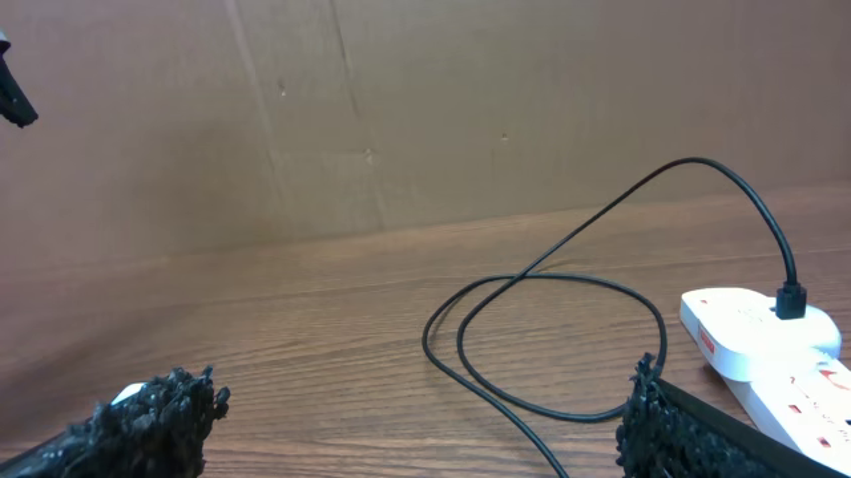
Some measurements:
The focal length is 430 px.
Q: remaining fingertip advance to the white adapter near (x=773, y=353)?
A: 13.6 centimeters
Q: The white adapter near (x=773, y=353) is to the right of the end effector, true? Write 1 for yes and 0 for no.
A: 1
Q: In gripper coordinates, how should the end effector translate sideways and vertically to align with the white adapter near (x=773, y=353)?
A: right 21.2 centimeters / down 10.0 centimeters
